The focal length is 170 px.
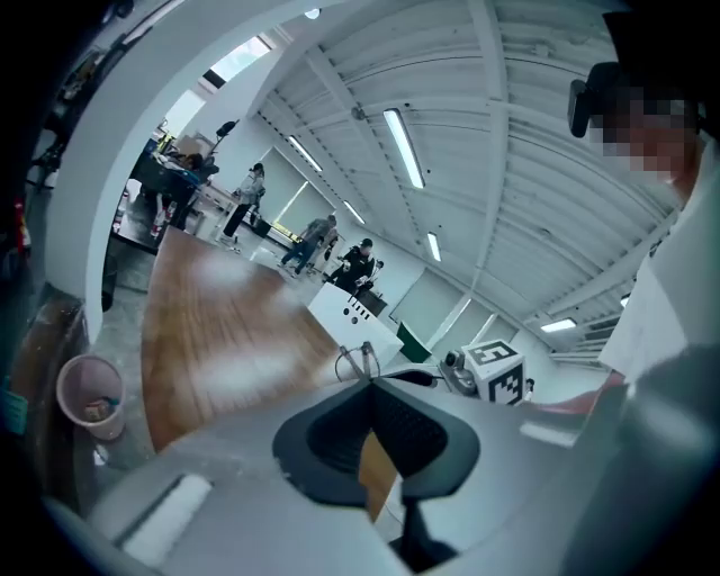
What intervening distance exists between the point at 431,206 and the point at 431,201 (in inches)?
5.37

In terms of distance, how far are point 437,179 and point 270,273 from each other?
268.3 centimetres

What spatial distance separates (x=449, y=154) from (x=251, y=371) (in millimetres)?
2672

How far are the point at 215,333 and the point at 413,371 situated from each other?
39.5 centimetres

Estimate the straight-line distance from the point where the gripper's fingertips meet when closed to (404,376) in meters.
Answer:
0.139

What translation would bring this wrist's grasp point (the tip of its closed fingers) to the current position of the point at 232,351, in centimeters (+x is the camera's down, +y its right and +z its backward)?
(6.9, -28.4, -17.8)

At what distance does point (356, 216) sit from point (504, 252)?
12.666 feet

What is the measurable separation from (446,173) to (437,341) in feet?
12.284

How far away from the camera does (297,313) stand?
2.158 ft

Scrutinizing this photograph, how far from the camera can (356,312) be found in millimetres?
2369

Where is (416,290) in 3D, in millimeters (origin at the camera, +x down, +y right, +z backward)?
(-49, 1406, -4611)

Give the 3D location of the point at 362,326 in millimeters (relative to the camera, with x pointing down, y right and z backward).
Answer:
(465, -45, -2272)

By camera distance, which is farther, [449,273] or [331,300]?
[449,273]

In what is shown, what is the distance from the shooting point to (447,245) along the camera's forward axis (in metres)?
3.874

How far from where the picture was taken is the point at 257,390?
0.847 ft

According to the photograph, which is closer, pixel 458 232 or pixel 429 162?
pixel 429 162

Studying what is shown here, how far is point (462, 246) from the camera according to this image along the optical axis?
3.418 metres

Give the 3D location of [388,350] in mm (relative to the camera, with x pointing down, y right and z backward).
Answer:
(779, 303, -2208)

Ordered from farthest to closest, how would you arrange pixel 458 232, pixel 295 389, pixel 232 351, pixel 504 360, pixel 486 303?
pixel 486 303
pixel 458 232
pixel 295 389
pixel 232 351
pixel 504 360

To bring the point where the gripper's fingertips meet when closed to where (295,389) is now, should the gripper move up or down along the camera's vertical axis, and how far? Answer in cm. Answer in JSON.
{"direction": "down", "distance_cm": 15.9}

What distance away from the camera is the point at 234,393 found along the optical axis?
22.0 centimetres

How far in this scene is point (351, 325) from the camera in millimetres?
2355

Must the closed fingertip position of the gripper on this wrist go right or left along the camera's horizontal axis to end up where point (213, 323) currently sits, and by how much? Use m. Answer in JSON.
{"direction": "left", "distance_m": 0.351}

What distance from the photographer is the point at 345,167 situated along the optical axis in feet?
11.636

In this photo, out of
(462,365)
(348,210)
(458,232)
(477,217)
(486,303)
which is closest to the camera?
(462,365)

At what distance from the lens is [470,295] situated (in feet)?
13.389
